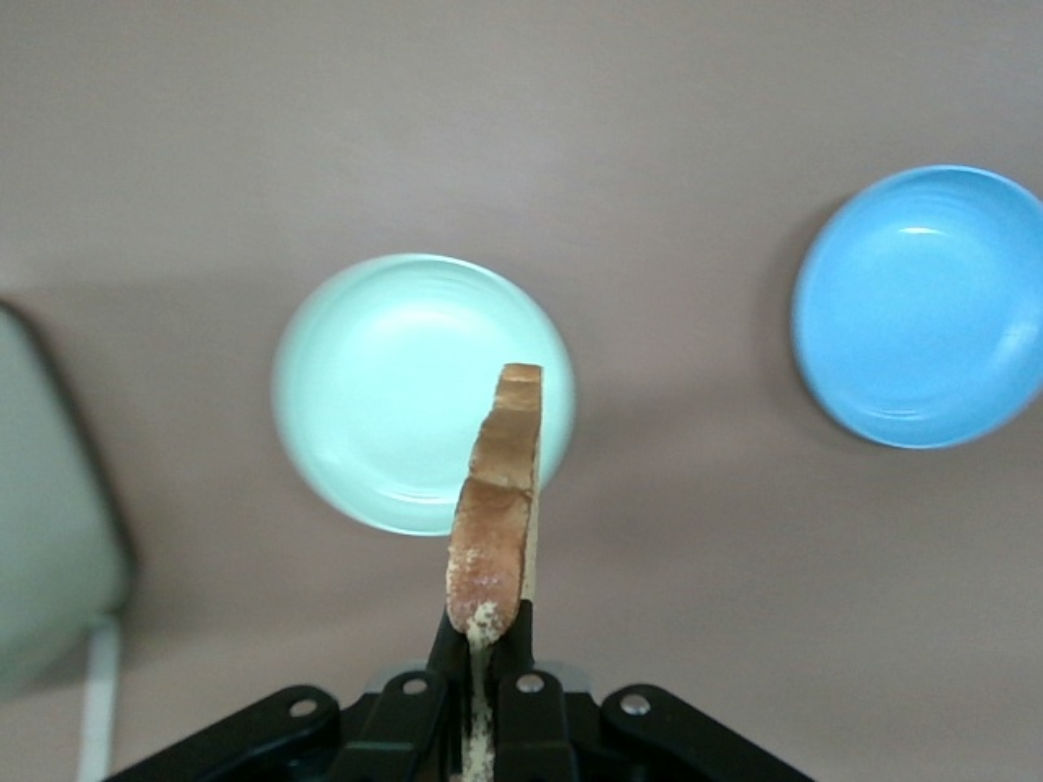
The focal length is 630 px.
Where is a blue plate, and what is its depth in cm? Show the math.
Pixel: (921, 307)
Edge pixels: (916, 168), (916, 448)
Apparent span = 448 − 168 = 280 px
Actual span ≈ 19.9 cm
Distance = focal length × actual span / apparent span = 630 × 19.9 / 280 = 44.8 cm
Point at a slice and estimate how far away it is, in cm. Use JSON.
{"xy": [497, 514], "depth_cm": 14.1}
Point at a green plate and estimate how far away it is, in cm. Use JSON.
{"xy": [391, 391], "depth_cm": 46.7}
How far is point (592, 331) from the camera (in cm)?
46.5
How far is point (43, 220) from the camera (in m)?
0.446
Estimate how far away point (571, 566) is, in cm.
49.6
